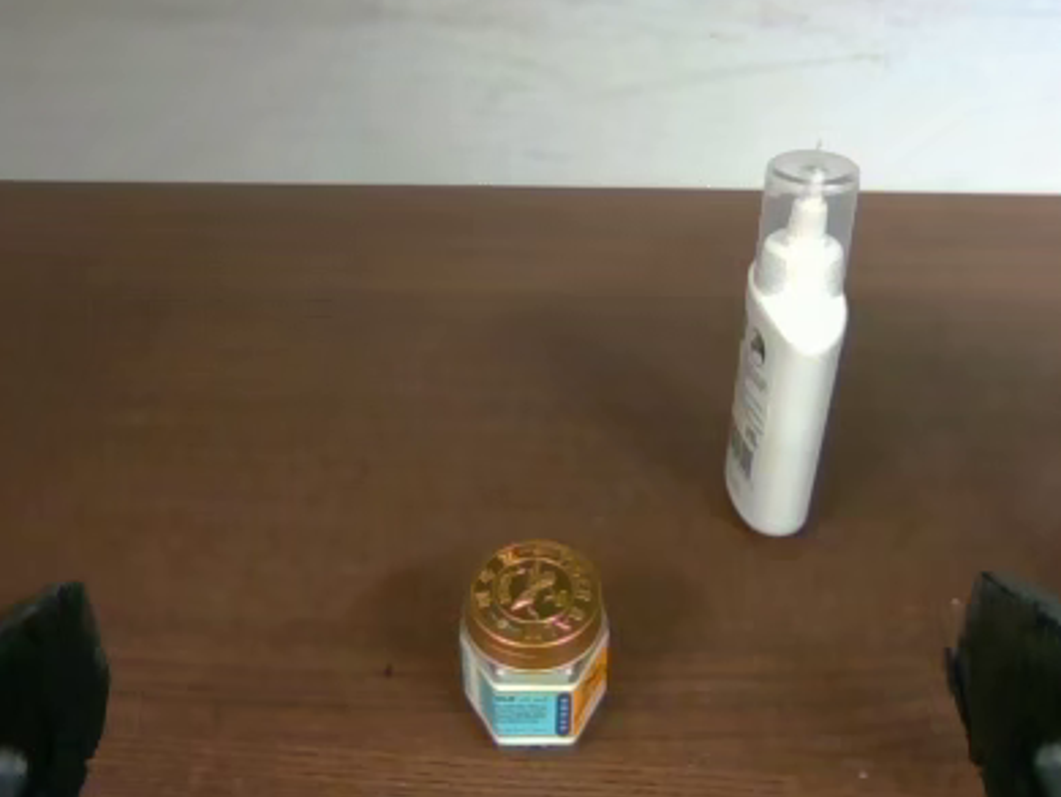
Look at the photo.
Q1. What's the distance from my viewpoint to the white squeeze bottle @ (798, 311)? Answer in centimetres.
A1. Approximately 30cm

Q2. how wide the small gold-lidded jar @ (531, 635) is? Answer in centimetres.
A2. Approximately 4cm

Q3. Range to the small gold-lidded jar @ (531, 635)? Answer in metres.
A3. Approximately 0.25m

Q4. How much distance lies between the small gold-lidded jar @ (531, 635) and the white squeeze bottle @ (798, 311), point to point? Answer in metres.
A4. Approximately 0.14m

